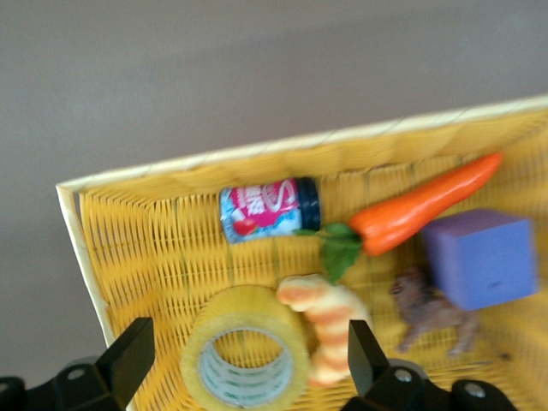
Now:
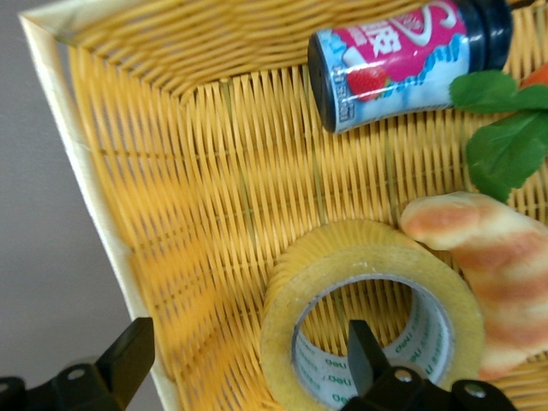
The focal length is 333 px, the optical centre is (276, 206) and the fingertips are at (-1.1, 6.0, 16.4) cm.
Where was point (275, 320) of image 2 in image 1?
[190, 348]
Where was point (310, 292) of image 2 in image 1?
[210, 335]
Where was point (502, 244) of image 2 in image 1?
[326, 313]
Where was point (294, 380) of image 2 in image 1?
[199, 383]
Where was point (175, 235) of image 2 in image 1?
[136, 290]
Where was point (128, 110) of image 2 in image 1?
[111, 221]
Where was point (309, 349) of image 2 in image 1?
[218, 362]
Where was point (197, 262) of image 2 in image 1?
[150, 304]
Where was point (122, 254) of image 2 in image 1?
[103, 307]
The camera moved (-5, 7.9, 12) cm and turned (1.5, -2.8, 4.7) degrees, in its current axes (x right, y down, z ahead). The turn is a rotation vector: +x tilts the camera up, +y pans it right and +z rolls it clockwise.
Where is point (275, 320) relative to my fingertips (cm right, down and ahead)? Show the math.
Same point in image 1: (190, 348)
Lens distortion: small
With the camera's turn undone = (190, 348) rotated by (-1.5, 2.8, -4.7) degrees = (218, 363)
Parallax in x = 218 - 275 = -57 px
Pixels from centre = 218 - 276 = -58 px
Depth = (focal length * move right - pixels from centre * move ahead) / parallax = (333 * (-5) - (-58) * 12) / (-57) = (-1665 - (-696)) / (-57) = -969 / (-57) = 17.0 cm
Right of the camera = (x - centre x) * depth / focal length = (275 - 276) * 17.0 / 333 = -0.1 cm
Down from the camera = (y - centre y) * depth / focal length = (320 - 206) * 17.0 / 333 = 5.8 cm
Offset = (right, down, depth) - fingertips = (-0.1, 5.8, 17.0) - (-1.1, 6.0, 16.4) = (1.0, -0.2, 0.6) cm
Between the fingers? maybe
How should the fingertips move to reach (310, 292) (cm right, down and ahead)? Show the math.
Same point in image 1: (210, 335)
Lens distortion: small
With the camera's turn undone = (210, 335) rotated by (-1.5, 2.8, -4.7) degrees = (237, 348)
Parallax in x = 237 - 310 = -73 px
Pixels from centre = 237 - 276 = -39 px
Depth = (focal length * move right - pixels from centre * move ahead) / parallax = (333 * (-5) - (-39) * 12) / (-73) = (-1665 - (-468)) / (-73) = -1197 / (-73) = 16.4 cm
Right of the camera = (x - centre x) * depth / focal length = (310 - 276) * 16.4 / 333 = 1.7 cm
Down from the camera = (y - centre y) * depth / focal length = (292 - 206) * 16.4 / 333 = 4.2 cm
Offset = (right, down, depth) - fingertips = (1.7, 4.2, 16.4) - (-1.1, 6.0, 16.4) = (2.8, -1.8, 0.0) cm
Between the fingers? maybe
